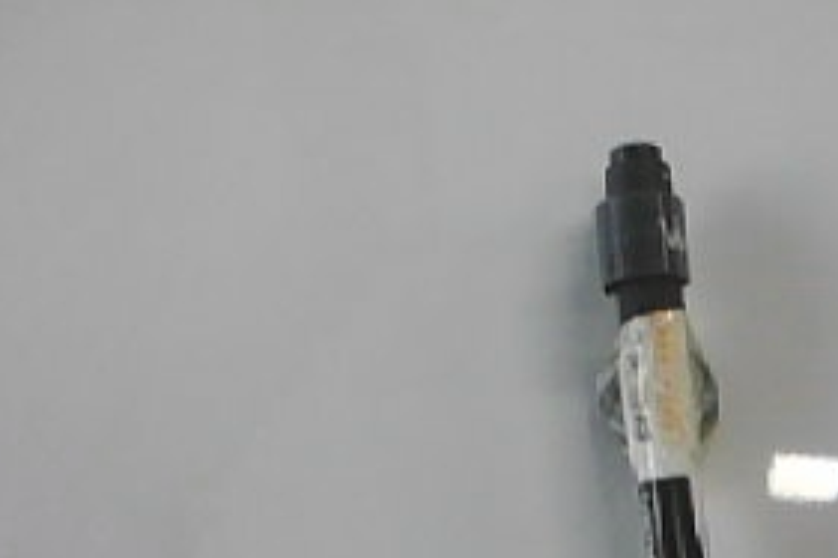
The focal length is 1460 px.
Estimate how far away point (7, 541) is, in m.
0.372
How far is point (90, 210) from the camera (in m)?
0.380
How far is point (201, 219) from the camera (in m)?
0.379
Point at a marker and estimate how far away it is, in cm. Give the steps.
Location: (639, 213)
Opposite edges: (625, 441), (702, 433)
Size in the image = √((702 − 625)² + (441 − 433)²) = 77 px
Actual size ≈ 1.8 cm
Depth = focal length × actual size / size in the image = 1460 × 1.8 / 77 = 34.1 cm
